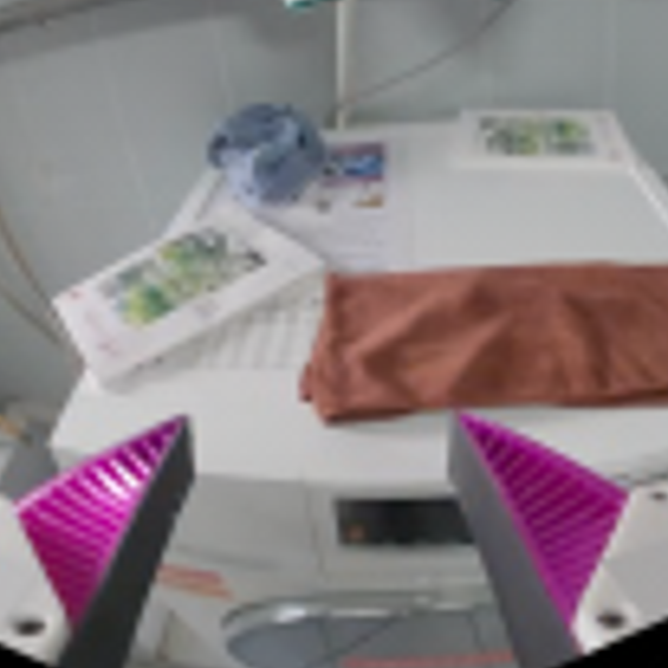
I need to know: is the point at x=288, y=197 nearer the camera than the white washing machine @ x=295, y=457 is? No.
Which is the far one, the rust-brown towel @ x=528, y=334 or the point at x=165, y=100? The point at x=165, y=100 is the more distant one.
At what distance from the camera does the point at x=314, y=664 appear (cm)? I'd say 52.5 cm.
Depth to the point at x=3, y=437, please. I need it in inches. It's 48.2 in away.
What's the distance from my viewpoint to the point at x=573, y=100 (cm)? Looks like 75.6 cm.
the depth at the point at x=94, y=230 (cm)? It's about 102.8 cm away.
